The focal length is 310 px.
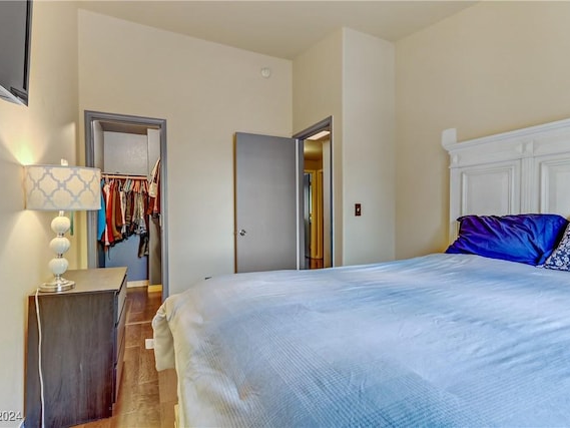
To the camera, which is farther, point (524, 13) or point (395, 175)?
point (395, 175)

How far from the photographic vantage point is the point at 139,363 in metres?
2.24

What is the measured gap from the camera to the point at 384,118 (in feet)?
10.6

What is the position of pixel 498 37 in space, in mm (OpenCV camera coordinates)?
(1635, -1350, 2409)

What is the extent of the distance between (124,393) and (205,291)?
107 cm

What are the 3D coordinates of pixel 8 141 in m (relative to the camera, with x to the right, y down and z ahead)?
(-1.21, -0.32, 1.38)

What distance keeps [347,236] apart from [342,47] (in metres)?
1.79

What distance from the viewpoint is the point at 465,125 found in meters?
2.63

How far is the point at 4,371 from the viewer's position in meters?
1.32

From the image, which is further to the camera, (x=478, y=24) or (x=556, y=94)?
(x=478, y=24)

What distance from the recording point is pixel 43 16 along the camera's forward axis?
1.93 meters

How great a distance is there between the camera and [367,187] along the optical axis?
3.14 meters

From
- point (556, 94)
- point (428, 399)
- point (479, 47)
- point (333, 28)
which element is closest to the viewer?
point (428, 399)

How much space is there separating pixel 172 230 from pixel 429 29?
3148 millimetres

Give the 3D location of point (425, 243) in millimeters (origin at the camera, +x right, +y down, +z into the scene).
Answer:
(1327, 275, 2976)

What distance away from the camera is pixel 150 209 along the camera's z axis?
181 inches

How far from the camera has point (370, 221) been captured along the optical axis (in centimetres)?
317

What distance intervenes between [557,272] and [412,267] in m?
0.68

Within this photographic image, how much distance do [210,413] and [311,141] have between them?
5.20 m

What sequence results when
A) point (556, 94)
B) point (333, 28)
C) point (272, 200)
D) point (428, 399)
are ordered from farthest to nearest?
1. point (272, 200)
2. point (333, 28)
3. point (556, 94)
4. point (428, 399)

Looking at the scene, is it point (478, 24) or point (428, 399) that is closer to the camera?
point (428, 399)

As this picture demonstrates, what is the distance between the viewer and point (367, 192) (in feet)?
10.3

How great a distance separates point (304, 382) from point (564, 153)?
89.0 inches
